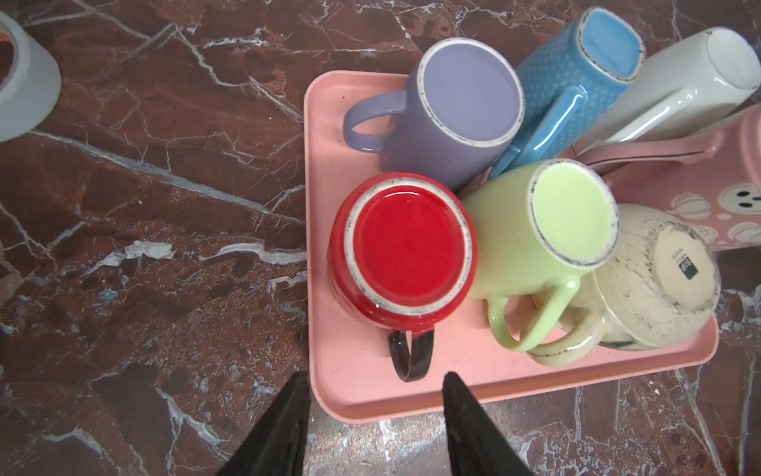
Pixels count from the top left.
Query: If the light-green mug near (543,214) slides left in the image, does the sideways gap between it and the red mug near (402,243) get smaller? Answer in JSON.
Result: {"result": "yes"}
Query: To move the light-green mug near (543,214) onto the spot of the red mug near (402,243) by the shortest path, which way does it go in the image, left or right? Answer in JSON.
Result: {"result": "left"}
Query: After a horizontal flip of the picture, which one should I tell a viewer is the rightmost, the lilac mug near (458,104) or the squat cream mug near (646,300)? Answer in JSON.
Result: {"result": "the lilac mug"}
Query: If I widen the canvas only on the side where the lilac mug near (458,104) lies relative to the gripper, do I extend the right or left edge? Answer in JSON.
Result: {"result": "right"}
